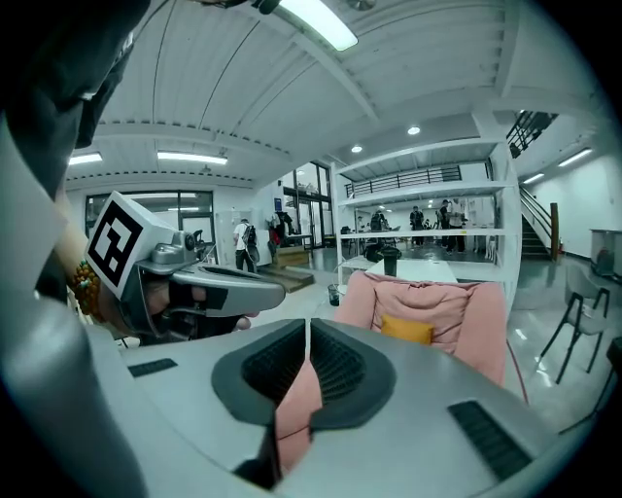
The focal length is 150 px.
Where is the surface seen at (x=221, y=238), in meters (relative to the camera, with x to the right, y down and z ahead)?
(-2.327, -0.221, 3.498)

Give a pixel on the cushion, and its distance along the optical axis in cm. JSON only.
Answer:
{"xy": [407, 331], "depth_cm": 41.1}

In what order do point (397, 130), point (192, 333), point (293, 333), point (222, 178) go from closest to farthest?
point (293, 333), point (192, 333), point (397, 130), point (222, 178)

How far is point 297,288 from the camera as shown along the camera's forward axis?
2.886 m

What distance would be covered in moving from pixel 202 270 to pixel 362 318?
61.2 cm

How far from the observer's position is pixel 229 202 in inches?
155.39

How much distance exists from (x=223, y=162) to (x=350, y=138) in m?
2.364

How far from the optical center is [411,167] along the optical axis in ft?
5.254

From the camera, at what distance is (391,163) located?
1.516 m

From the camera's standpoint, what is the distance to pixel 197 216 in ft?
11.561

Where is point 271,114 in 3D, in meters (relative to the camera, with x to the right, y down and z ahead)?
(-0.583, -1.998, 1.732)

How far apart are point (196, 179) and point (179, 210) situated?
97.2 centimetres

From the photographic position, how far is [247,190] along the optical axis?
432.0cm

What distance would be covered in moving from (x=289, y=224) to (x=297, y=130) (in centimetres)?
309.8

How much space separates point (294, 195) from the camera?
522.3 centimetres

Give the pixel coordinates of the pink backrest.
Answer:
(457, 302)

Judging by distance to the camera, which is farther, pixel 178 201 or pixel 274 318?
pixel 178 201

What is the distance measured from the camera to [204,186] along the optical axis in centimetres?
351.1

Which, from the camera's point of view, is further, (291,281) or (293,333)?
(291,281)
